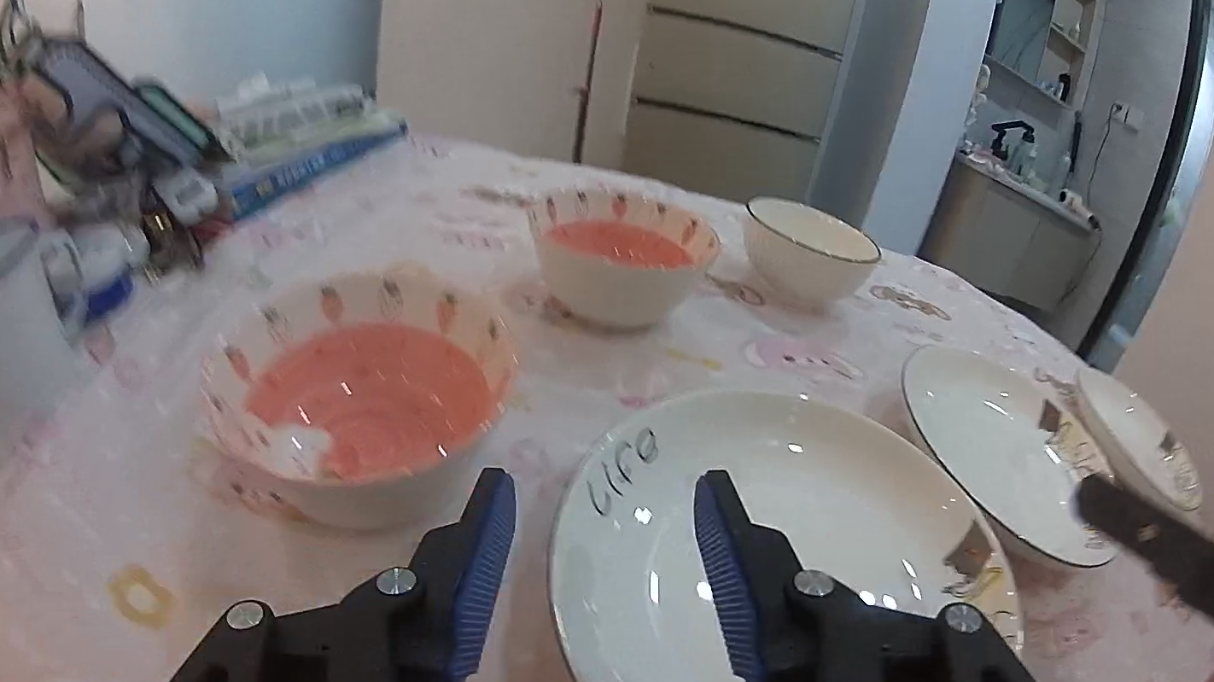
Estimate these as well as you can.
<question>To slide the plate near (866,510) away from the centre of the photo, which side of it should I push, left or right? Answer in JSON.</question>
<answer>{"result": "left"}</answer>
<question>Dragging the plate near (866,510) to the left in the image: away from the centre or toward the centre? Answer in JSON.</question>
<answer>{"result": "toward the centre"}</answer>
